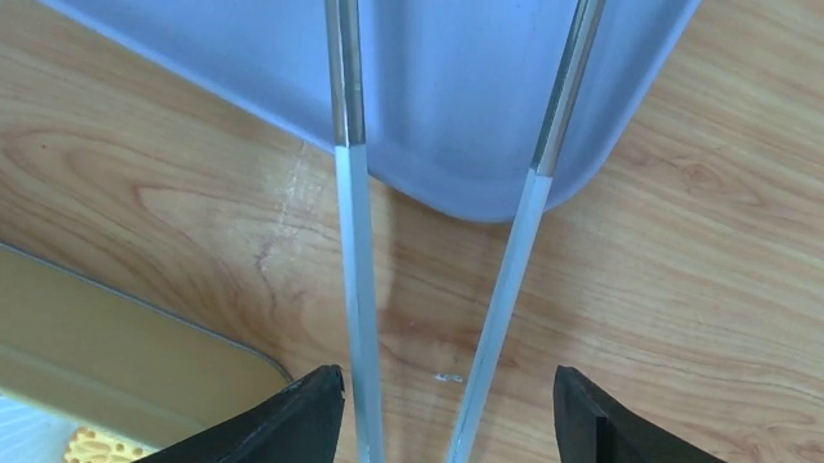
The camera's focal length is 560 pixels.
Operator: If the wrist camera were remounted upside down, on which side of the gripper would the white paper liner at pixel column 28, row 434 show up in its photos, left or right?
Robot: Right
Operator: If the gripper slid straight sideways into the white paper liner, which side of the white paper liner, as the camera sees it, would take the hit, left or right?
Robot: Right
